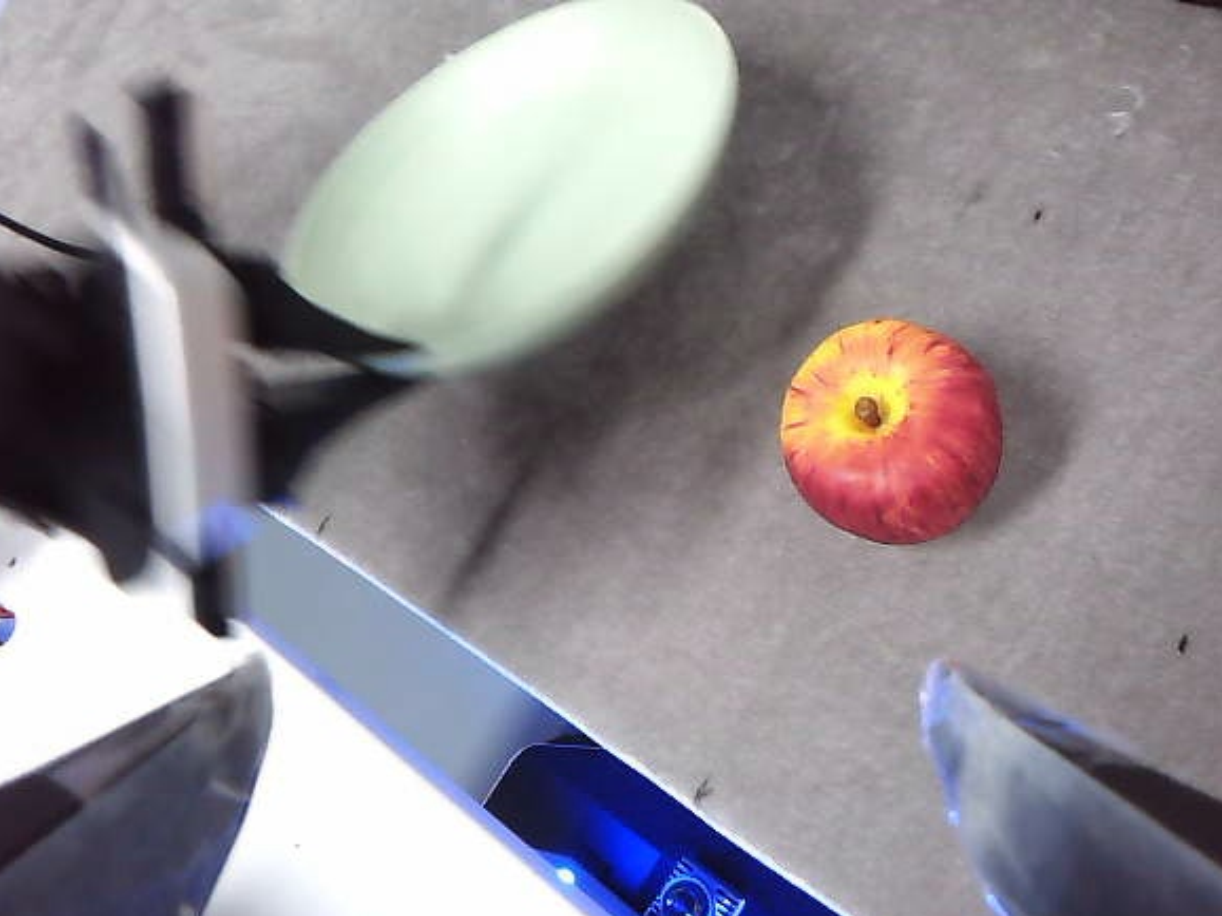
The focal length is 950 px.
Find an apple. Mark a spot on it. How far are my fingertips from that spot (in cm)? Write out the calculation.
Where the fingertips would meet: pixel (604, 687), depth ≈ 13.4 cm
Apple: pixel (891, 429), depth ≈ 29.5 cm
Forward = object depth - fingertip depth = 29.5 - 13.4 = 16.1 cm
Right of the fingertips ≈ 8.9 cm
Down from the fingertips ≈ -4.9 cm
Straight-line distance = sqrt(forward^2 + right^2 + down^2) = sqrt(16.1^2 + 8.9^2 + (-4.9)^2) = 19.0 cm
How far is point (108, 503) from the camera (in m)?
0.287
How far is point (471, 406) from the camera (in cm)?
43.6
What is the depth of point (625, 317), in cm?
41.8
